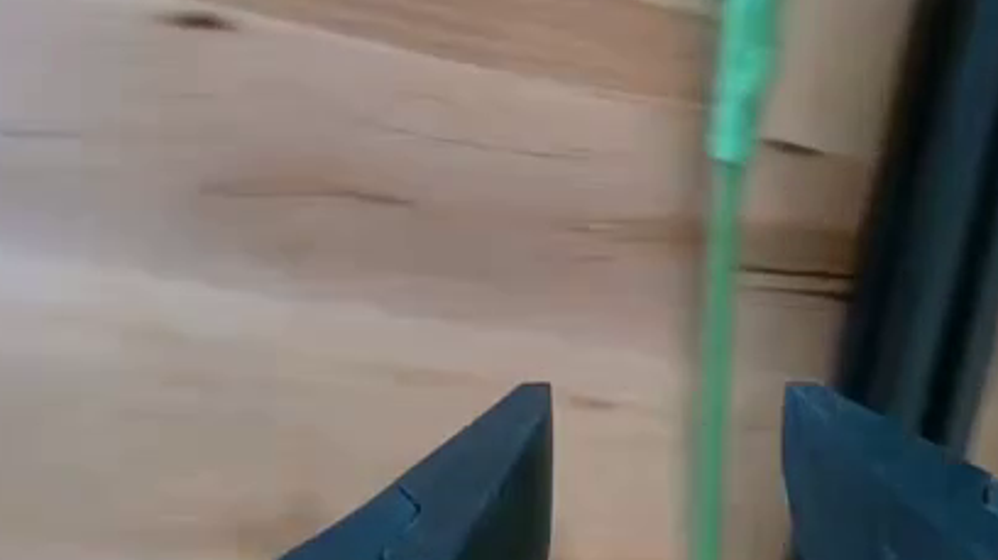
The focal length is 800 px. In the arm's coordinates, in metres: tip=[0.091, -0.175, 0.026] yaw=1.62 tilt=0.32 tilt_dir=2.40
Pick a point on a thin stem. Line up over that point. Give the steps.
Thin stem: pixel (720, 304)
Spot straight below the gripper: (619, 358)
Gap right in the image: about 0.018 m
Gap up in the image: about 0.009 m
Image right, in the arm's axes = (cos(yaw), sin(yaw)) = (cos(1.62), sin(1.62)) = (-0.049, 0.999)
Image up, in the arm's axes = (-sin(yaw), cos(yaw)) = (-0.999, -0.049)
Move = gap right * image right + gap up * image up = 0.018 * (-0.049, 0.999) + 0.009 * (-0.999, -0.049) = (-0.010, 0.018) m
Target = tip + move = (0.091, -0.175) + (-0.010, 0.018) = (0.081, -0.157) m
Distance to move = sqrt((-0.010)^2 + 0.018^2) = 0.021 m
Lined up to begin with (within 0.02 m)? 0.021 >= 0.02, so no
